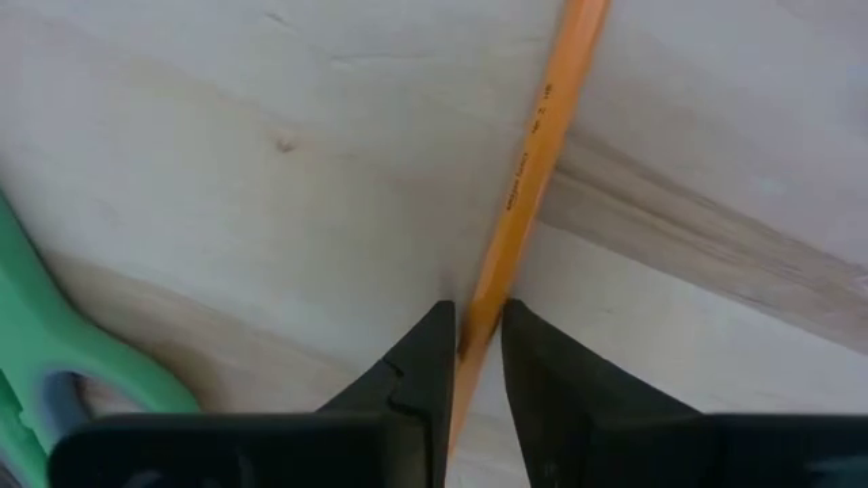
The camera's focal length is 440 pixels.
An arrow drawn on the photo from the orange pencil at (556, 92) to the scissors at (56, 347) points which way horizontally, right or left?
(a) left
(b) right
a
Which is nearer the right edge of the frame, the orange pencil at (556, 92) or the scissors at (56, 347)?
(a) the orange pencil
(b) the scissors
a
